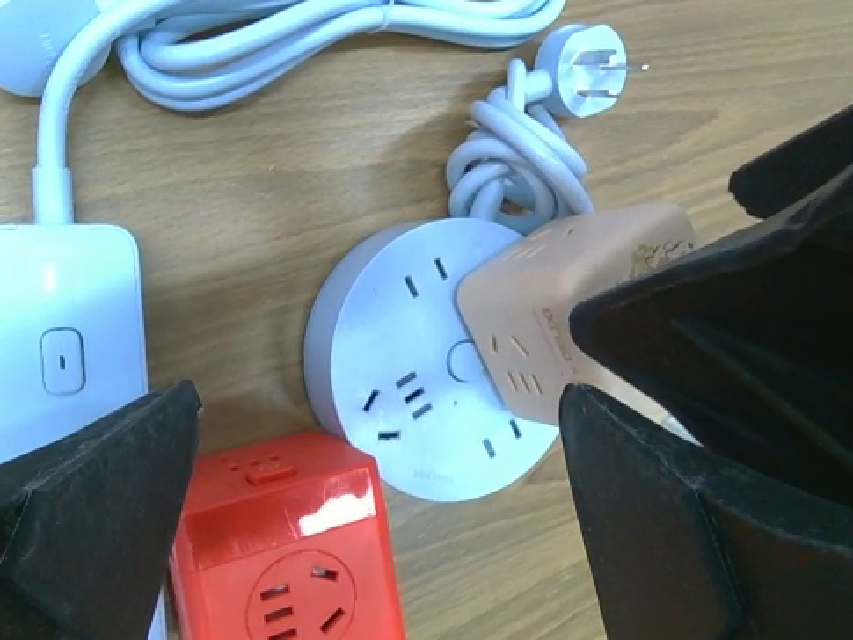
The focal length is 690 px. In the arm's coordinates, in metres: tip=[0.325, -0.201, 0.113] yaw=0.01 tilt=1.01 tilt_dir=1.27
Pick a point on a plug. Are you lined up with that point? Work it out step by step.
Plug: pixel (20, 6)
Going straight down, the gripper lands at: (266, 383)
Gap right in the image ≈ -0.075 m
Gap up in the image ≈ 0.102 m
Image right, in the arm's axes = (cos(yaw), sin(yaw)) = (cos(0.01), sin(0.01)) = (1.000, 0.010)
Image up, in the arm's axes = (-sin(yaw), cos(yaw)) = (-0.010, 1.000)
Move = gap right × image right + gap up × image up = -0.075 × (1.000, 0.010) + 0.102 × (-0.010, 1.000) = (-0.076, 0.101) m
New position = tip + move = (0.325, -0.201) + (-0.076, 0.101) = (0.249, -0.100) m
Distance to move = √((-0.076)² + 0.101²) = 0.126 m
Lined up (within 0.02 m)? 0.126 ≥ 0.02, so no
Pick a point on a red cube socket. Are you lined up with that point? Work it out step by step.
Red cube socket: pixel (282, 563)
Going straight down, the gripper lands at: (266, 383)
Gap right in the image ≈ -0.009 m, ignoring height (the point only appears right of the landing spot because of the viewpoint)
Gap up in the image ≈ -0.046 m
Image right, in the arm's axes = (cos(yaw), sin(yaw)) = (cos(0.01), sin(0.01)) = (1.000, 0.010)
Image up, in the arm's axes = (-sin(yaw), cos(yaw)) = (-0.010, 1.000)
Move = gap right × image right + gap up × image up = -0.009 × (1.000, 0.010) + (-0.046) × (-0.010, 1.000) = (-0.009, -0.046) m
New position = tip + move = (0.325, -0.201) + (-0.009, -0.046) = (0.316, -0.247) m
Distance to move = √((-0.009)² + (-0.046)²) = 0.047 m
Lined up (within 0.02 m)? 0.047 ≥ 0.02, so no
